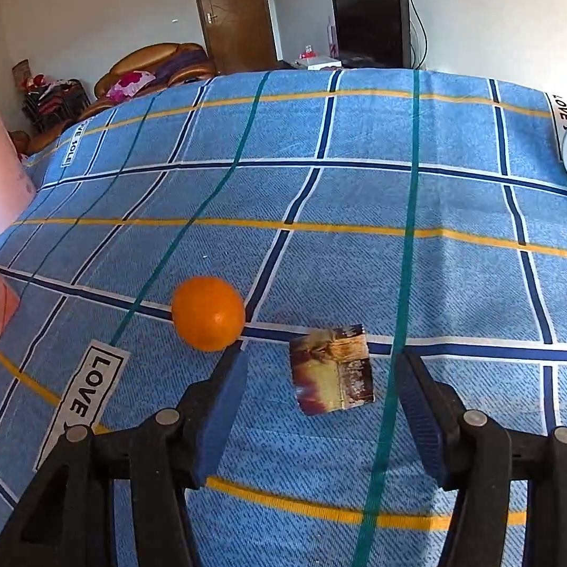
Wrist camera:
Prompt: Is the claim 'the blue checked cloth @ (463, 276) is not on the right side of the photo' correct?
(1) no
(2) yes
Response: 1

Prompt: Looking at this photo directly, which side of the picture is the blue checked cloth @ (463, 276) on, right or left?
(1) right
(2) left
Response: 1

